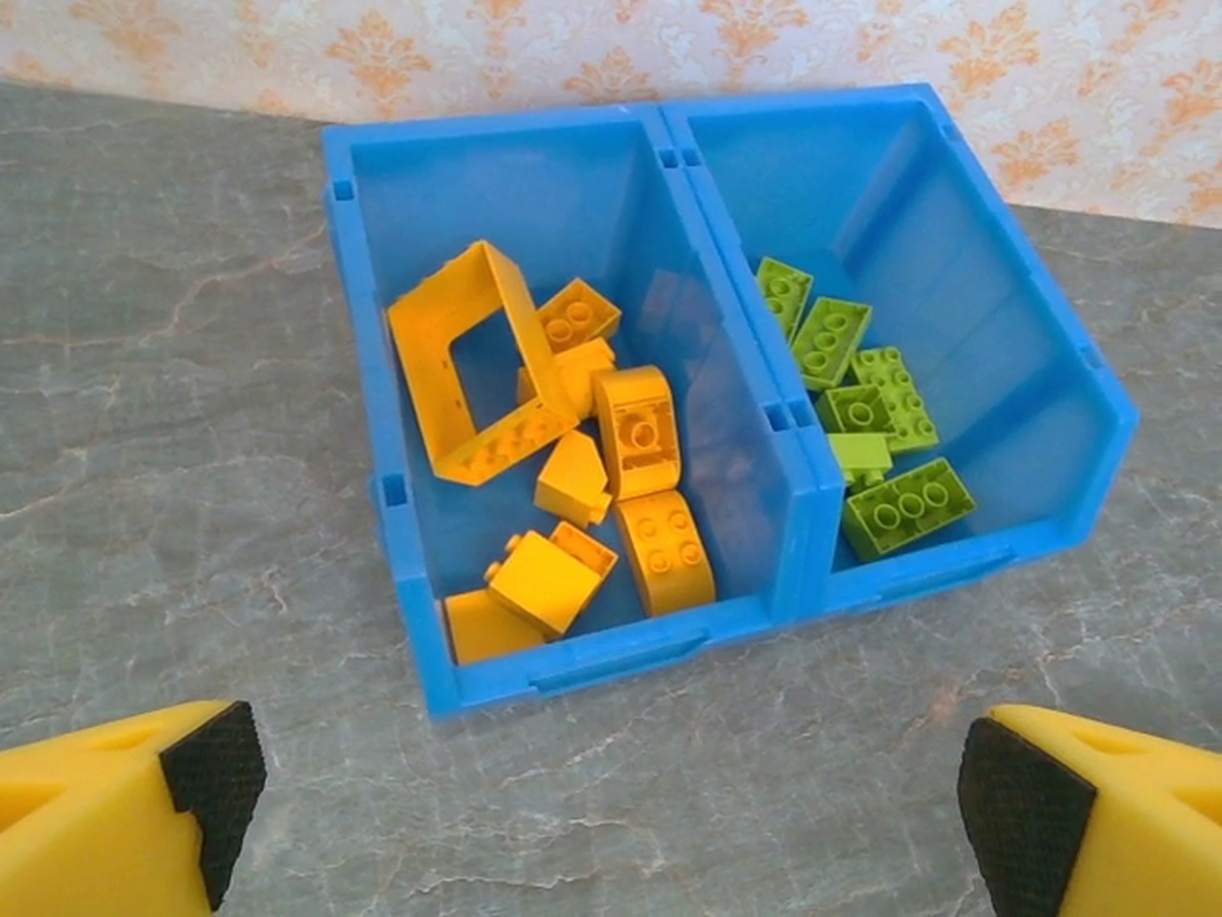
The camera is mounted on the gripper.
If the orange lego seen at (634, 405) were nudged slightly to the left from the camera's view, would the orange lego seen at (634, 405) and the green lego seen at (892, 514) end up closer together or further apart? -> Further apart
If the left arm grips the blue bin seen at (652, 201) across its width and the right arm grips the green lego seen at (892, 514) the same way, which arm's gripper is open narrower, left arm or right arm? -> Right arm
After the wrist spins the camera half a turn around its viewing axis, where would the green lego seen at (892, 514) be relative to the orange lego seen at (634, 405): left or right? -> Left
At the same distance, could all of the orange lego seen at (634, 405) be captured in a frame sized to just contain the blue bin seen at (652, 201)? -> Yes
